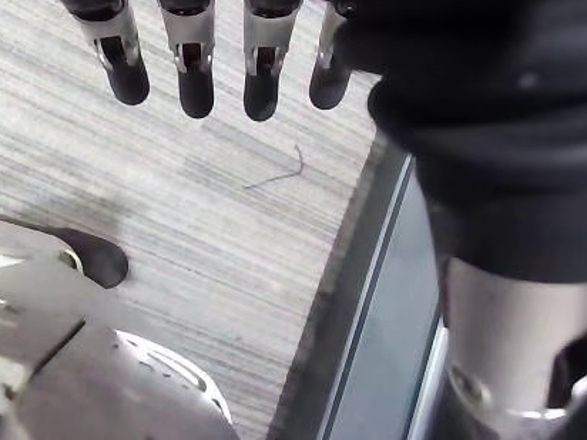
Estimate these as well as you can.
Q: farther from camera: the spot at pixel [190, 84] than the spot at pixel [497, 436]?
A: Yes.
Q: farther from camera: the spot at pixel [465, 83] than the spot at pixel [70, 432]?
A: No.
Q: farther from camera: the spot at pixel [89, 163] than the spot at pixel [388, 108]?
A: Yes.
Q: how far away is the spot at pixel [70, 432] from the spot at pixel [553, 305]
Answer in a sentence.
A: Going straight from the spot at pixel [553, 305] to the spot at pixel [70, 432] covers 9.6 cm.
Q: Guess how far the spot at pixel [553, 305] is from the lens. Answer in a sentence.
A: From the lens, the spot at pixel [553, 305] is about 7.1 cm away.
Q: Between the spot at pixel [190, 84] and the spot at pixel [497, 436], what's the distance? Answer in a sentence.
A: The segment joining the spot at pixel [190, 84] and the spot at pixel [497, 436] has a length of 14.8 cm.
